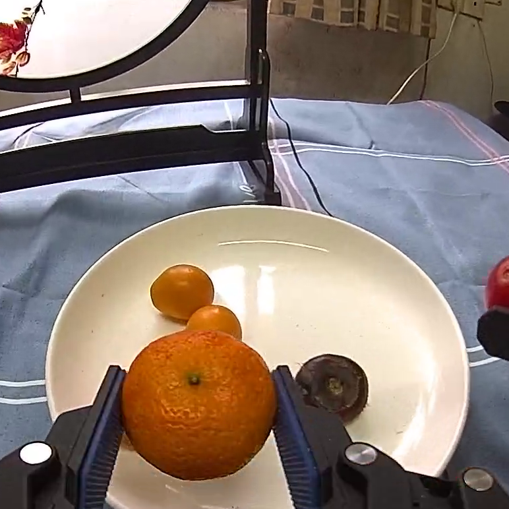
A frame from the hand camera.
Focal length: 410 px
**Tell me which way the white plate at pixel <432, 319> should move sideways to be centred in the frame.**
left

**Hey, can you tell me whether the big orange at pixel <198, 405> is closer to the camera or farther from it than the white plate at pixel <432, 319>?**
closer

**Please say whether the big orange at pixel <198, 405> is too wide for gripper fingers that open to 6 centimeters. Reply YES or NO.**
NO

**In terms of the image's left and right, which way does the white plate at pixel <432, 319> go to reach the big orange at pixel <198, 405>?**
left

